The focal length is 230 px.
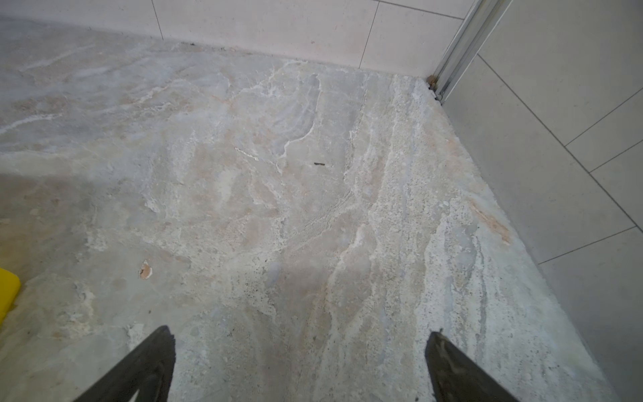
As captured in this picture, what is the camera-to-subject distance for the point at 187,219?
181 mm

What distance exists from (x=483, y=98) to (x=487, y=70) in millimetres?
37

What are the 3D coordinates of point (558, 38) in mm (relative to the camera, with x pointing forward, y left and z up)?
(254, -276, 181)

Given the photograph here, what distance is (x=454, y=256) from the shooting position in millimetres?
204

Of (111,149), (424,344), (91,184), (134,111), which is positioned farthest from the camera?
(134,111)

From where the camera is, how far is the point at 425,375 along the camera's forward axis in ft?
0.496

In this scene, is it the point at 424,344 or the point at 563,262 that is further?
the point at 563,262

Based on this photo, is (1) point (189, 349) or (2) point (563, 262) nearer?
(1) point (189, 349)

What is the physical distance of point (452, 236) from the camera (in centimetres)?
21.5

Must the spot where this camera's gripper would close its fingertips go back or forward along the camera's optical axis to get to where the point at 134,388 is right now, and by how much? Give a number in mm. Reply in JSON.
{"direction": "back", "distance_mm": 36}

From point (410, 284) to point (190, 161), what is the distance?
220 mm

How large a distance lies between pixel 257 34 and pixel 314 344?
1.249 ft

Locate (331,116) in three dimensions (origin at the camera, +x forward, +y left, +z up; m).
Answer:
(0.285, -0.024, 0.112)

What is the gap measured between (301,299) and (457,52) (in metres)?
0.428

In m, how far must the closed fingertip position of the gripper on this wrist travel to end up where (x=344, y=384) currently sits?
0.073

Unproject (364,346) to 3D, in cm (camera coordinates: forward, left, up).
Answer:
(15.4, -3.6, -8.7)

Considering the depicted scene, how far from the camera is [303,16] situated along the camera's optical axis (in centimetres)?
32.0

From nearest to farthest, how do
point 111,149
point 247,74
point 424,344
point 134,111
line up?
point 424,344 → point 111,149 → point 134,111 → point 247,74

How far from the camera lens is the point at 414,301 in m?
0.176

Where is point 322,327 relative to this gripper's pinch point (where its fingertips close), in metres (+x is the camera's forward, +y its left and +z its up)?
(0.062, -0.008, -0.025)

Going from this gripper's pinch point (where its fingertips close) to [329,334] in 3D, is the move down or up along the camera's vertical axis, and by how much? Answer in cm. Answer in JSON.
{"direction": "down", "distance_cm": 2.9}

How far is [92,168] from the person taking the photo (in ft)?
0.632

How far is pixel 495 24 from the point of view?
1.055ft

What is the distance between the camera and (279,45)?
1.127 ft

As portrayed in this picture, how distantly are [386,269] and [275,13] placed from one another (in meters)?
0.348

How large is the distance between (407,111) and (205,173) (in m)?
0.279
